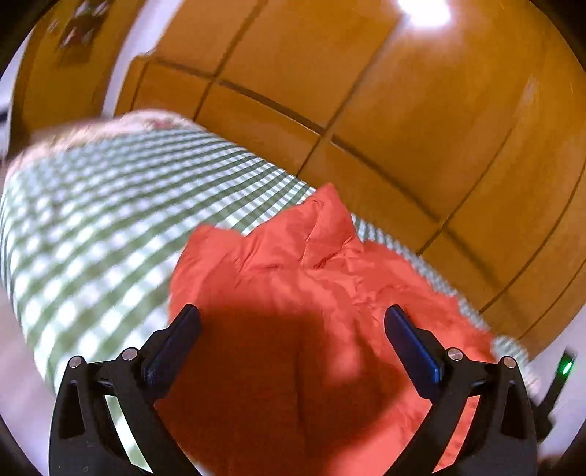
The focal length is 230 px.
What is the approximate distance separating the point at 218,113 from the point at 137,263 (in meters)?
0.55

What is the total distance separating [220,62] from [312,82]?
288 millimetres

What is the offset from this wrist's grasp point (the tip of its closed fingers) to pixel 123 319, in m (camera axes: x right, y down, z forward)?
(-0.133, 0.023, 0.002)

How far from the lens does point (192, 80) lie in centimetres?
51.2

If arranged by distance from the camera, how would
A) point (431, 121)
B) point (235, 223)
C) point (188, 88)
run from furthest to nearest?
point (188, 88) → point (431, 121) → point (235, 223)

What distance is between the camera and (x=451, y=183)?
0.47 metres

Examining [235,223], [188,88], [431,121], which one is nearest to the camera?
[235,223]

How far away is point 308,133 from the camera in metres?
0.52

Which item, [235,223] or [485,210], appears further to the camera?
[485,210]

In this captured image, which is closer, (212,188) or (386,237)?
(212,188)

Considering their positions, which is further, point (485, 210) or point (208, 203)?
point (485, 210)

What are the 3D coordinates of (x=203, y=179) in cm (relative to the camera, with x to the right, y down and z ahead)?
(-14.5, -10.4, 32.7)

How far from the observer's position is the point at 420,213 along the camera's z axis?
0.53m

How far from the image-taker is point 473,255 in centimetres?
52.6

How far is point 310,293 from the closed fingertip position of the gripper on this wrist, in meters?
0.07

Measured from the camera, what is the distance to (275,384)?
0.443ft

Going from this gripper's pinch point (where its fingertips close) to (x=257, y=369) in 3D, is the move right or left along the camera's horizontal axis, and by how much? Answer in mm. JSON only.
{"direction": "left", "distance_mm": 25}

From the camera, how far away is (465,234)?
0.51 meters

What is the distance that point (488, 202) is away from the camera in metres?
0.44

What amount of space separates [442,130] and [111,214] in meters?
0.65

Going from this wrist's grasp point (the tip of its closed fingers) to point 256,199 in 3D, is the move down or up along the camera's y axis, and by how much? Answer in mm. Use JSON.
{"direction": "up", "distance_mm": 111}

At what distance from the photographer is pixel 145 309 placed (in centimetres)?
15.1

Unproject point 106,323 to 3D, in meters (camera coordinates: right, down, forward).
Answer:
(-0.145, 0.059, 0.122)

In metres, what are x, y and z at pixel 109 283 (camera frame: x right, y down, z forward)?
(-0.159, 0.032, 0.145)

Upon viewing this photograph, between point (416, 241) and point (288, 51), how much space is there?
0.62 m

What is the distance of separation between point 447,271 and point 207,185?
2.204ft

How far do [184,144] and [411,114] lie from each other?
51.3 cm
